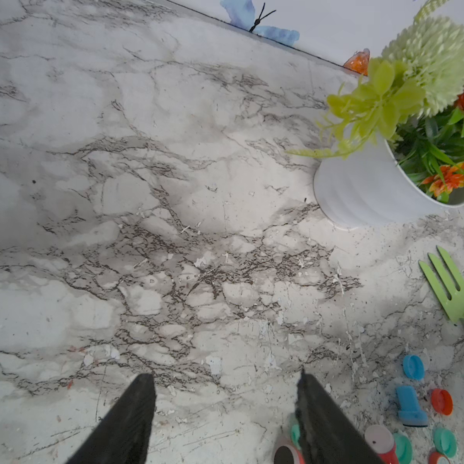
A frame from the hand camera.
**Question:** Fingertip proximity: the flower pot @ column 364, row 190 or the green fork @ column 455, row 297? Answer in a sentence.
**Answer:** Of the flower pot @ column 364, row 190 and the green fork @ column 455, row 297, the one closer to the gripper's fingertips is the flower pot.

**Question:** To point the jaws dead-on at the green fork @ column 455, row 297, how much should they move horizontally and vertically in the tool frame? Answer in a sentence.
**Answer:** To center the green fork @ column 455, row 297 on the tool axis, the gripper moves 331 mm to the right and 151 mm down.

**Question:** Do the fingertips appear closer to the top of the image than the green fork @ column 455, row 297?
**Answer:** No.

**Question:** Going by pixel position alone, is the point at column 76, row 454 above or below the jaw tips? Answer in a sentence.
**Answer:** In the image, the point at column 76, row 454 is below the jaw tips.

